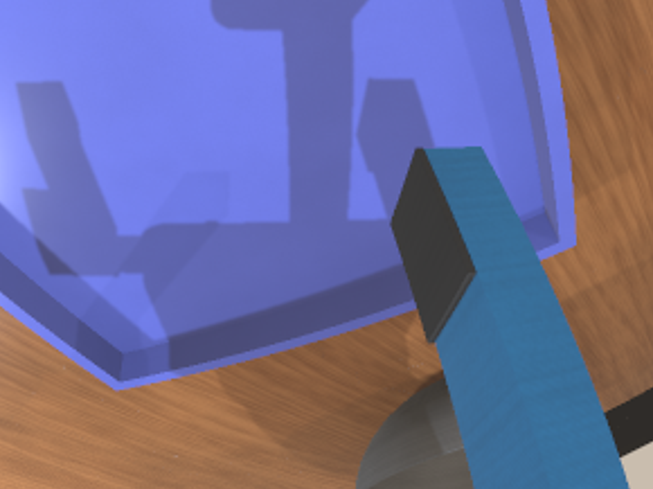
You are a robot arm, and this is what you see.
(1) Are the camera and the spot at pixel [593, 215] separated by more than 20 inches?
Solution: no
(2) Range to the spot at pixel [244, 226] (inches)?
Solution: About 8.1 inches.
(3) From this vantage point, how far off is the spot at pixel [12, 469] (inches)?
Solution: 16.1 inches.
